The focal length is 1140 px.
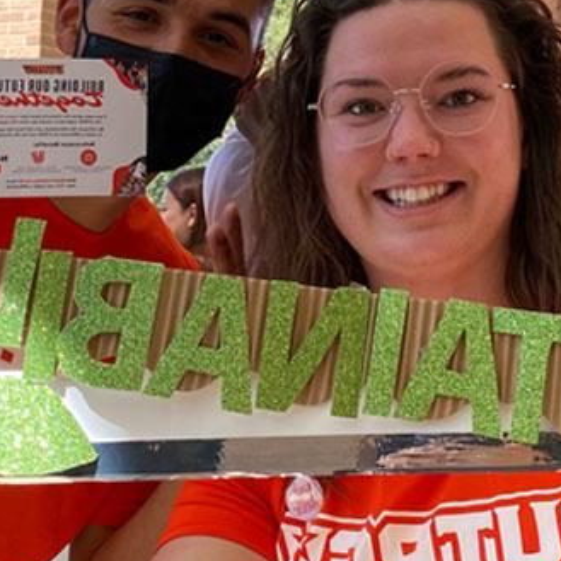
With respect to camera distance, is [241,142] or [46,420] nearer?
[46,420]

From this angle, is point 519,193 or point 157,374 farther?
point 519,193

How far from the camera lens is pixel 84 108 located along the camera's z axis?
0.62 meters

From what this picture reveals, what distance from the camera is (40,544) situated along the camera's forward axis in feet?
3.30

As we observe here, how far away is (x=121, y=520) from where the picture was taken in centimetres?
105

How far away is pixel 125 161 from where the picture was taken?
0.63m

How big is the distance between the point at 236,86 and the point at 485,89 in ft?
0.51

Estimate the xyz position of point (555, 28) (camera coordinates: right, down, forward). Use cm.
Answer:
(19, -18, 78)

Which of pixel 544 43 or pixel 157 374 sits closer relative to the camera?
pixel 157 374

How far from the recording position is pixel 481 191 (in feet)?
2.29

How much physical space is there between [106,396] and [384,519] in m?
0.25

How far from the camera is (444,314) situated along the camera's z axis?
0.61m

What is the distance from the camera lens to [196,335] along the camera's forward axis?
62 cm

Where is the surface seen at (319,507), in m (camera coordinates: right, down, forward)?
(0.03, 0.15, 0.81)

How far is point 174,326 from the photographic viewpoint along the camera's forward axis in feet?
2.03

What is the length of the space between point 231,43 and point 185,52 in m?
0.03

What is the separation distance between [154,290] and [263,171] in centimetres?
16

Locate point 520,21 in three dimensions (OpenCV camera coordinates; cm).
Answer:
(16, -18, 75)

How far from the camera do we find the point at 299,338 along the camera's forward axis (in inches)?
24.3

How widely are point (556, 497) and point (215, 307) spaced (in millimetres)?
277

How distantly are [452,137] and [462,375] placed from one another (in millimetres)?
151
